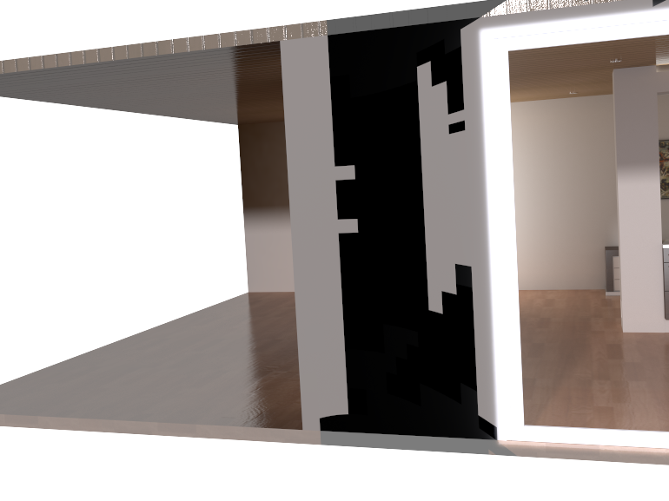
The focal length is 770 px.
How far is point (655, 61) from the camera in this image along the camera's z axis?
24.0 ft

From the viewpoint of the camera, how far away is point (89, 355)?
8.31 m

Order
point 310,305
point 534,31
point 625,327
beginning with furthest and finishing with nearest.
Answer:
point 625,327 > point 310,305 > point 534,31

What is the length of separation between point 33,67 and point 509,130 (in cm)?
360

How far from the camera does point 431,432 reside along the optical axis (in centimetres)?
515

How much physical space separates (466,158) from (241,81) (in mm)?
2976

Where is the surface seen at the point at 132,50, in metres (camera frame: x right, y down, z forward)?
(-1.47, -1.45, 5.55)

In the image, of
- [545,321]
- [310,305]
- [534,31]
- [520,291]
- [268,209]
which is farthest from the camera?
[268,209]

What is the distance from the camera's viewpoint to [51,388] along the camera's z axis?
699 cm

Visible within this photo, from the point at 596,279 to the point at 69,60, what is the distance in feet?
25.7

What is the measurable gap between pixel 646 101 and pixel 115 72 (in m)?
5.14

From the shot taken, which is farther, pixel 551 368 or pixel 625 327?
pixel 625 327

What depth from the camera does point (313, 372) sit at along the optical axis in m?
5.37

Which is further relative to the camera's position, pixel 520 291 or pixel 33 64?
pixel 520 291

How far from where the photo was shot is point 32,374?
24.9ft

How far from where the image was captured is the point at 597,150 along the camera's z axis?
1064 centimetres

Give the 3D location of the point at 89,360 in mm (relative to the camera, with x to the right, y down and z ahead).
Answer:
(-2542, 1145, 8054)

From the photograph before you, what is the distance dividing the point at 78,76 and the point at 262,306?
526cm

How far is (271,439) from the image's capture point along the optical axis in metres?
5.52

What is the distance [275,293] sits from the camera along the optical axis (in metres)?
12.1

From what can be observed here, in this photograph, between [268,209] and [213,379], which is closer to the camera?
[213,379]

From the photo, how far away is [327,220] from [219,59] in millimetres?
1622

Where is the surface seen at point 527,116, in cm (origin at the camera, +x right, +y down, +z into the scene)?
(275, -190, 1088)
